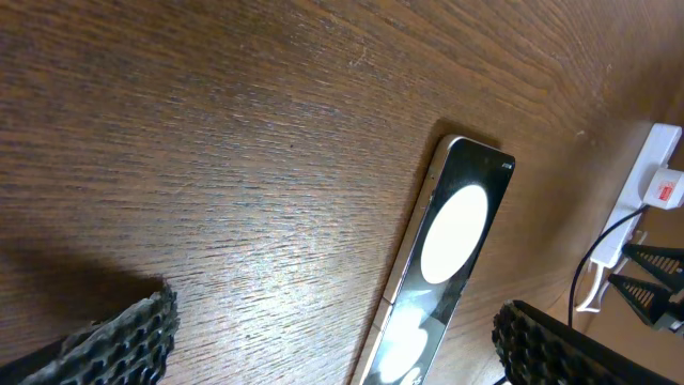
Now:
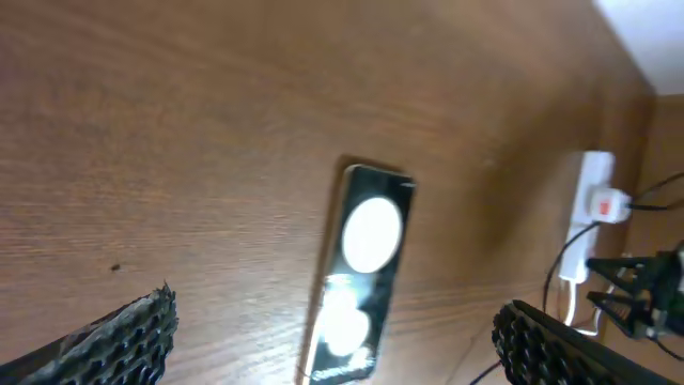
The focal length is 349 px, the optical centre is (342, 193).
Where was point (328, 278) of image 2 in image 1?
[396, 296]
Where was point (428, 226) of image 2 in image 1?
[505, 215]
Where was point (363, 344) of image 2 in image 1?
[416, 365]
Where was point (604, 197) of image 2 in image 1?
[667, 179]
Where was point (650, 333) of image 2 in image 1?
[675, 326]
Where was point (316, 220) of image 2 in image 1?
[392, 216]
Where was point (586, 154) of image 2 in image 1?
[652, 128]
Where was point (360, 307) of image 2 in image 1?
[423, 324]
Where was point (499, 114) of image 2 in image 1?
[606, 72]
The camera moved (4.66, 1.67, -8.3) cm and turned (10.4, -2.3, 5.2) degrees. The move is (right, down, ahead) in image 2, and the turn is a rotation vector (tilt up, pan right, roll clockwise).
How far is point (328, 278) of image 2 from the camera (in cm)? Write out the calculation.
Match in image 1: (396, 296)
Lens distortion: small
With the camera's turn undone = (396, 296) rotated by (-10.4, 2.3, -5.2) degrees = (428, 364)
Shift in x = 428 - 328 = 100 px
Pixels from centre = 428 - 342 = 86 px
Depth = (focal length * move right - pixels from centre * move ahead) / shift = (349 * 4.66 - 86 * (-8.3)) / 100 = (1626.34 - (-713.8)) / 100 = 2340.14 / 100 = 23.4 cm
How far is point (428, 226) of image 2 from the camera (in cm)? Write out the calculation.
Match in image 1: (505, 215)
Lens distortion: small
With the camera's turn undone = (505, 215) rotated by (-10.4, 2.3, -5.2) degrees = (531, 265)
Shift in x = 531 - 428 = 103 px
Pixels from centre = 531 - 342 = 189 px
Depth = (focal length * move right - pixels from centre * move ahead) / shift = (349 * 4.66 - 189 * (-8.3)) / 103 = (1626.34 - (-1568.7)) / 103 = 3195.04 / 103 = 31.0 cm
